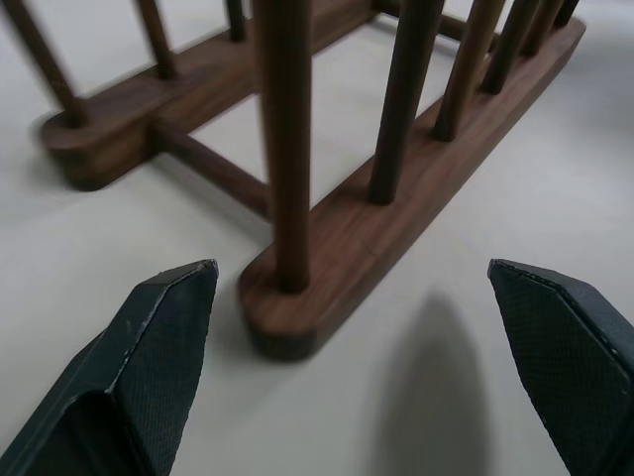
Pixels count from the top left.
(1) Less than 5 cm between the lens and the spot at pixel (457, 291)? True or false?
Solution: false
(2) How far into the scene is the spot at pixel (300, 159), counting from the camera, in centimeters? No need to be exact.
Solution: Roughly 7 cm from the viewpoint.
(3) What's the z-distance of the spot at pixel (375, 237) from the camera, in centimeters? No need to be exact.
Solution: Somewhere near 11 cm.
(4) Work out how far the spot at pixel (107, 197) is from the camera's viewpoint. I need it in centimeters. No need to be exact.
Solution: Around 14 cm.
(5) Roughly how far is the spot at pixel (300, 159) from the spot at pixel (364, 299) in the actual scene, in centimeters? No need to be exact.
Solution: Approximately 5 cm.
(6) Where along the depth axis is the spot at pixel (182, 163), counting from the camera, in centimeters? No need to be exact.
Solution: It's about 14 cm away.
